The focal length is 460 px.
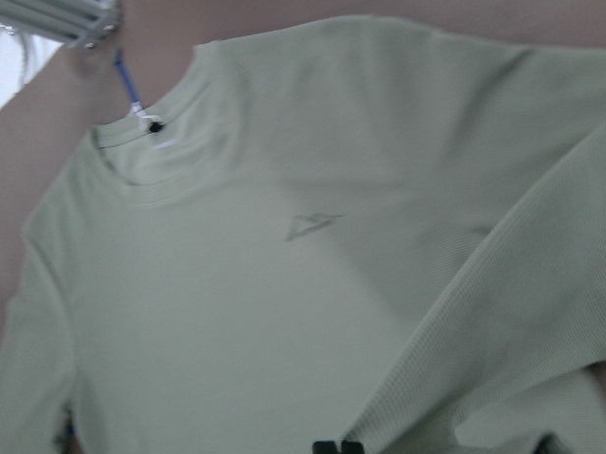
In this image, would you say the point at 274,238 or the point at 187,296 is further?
the point at 187,296

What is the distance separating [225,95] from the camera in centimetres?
42.5

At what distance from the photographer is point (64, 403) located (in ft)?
1.82

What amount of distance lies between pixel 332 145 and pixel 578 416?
265 mm

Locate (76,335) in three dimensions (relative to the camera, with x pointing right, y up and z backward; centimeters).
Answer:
(-26.8, -12.8, -53.8)

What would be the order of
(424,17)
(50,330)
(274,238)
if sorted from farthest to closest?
(50,330)
(274,238)
(424,17)

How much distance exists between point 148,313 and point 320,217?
22.7 centimetres

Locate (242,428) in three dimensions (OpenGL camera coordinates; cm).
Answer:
(-5.8, -19.5, -44.1)

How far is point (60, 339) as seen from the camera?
550 millimetres

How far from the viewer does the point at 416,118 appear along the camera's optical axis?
0.35 meters

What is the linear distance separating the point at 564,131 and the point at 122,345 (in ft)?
1.53

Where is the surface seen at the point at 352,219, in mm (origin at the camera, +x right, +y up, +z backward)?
(41, 7, -378)

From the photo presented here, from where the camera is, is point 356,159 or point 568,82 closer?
point 568,82

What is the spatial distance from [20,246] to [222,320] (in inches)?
12.42

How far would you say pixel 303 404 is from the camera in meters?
0.41

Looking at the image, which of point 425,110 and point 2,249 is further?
point 2,249

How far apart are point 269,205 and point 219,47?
156mm

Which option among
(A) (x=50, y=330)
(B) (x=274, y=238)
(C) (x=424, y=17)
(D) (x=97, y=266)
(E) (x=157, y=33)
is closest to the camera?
(C) (x=424, y=17)

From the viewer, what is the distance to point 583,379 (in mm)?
307

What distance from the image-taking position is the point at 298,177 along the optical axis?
39.8 cm

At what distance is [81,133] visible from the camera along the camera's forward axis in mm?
512

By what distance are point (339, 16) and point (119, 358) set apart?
42.0 centimetres

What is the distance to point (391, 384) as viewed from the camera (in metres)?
0.19
